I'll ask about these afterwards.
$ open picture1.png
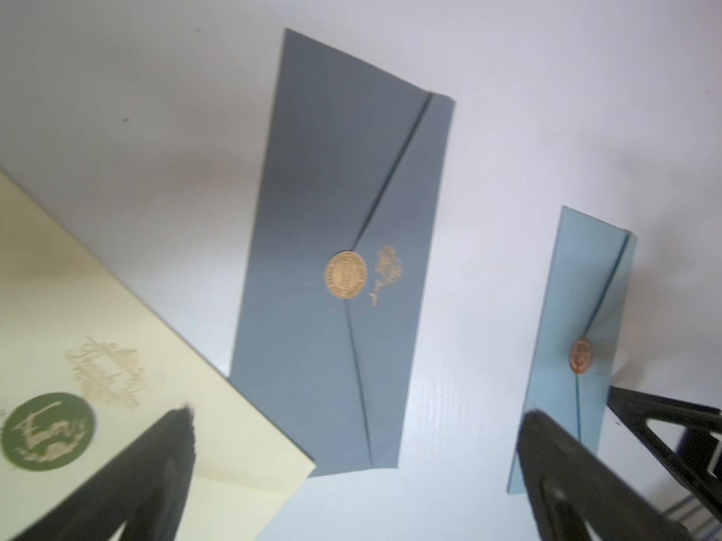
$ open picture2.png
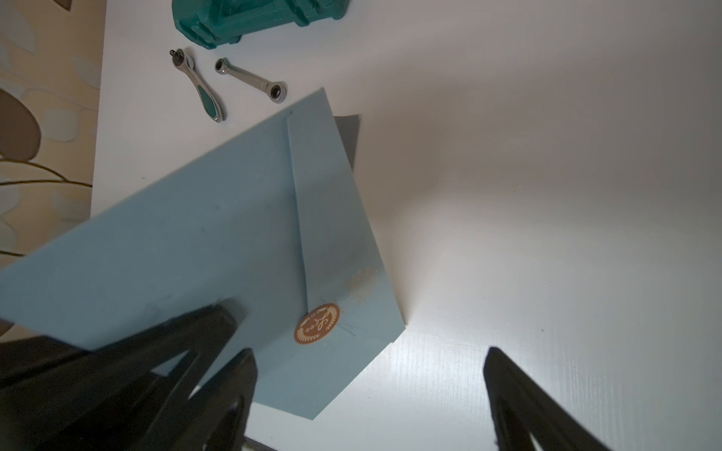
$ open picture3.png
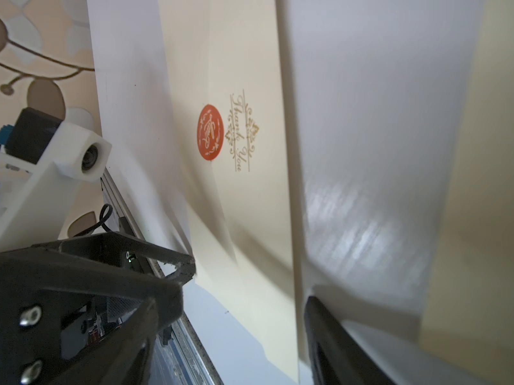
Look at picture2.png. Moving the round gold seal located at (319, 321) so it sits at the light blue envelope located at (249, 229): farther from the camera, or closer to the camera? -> Closer.
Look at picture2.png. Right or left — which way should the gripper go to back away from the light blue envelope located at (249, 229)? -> Right.
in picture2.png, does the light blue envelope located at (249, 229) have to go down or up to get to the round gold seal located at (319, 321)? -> Down.
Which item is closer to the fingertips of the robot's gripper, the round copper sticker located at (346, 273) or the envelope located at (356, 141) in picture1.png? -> The round copper sticker.
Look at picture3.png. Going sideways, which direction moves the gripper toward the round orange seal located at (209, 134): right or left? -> Left.
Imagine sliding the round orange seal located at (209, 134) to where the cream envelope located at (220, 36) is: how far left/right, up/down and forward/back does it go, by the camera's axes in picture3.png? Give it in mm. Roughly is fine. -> Right 8 mm, up 39 mm and back 26 mm.
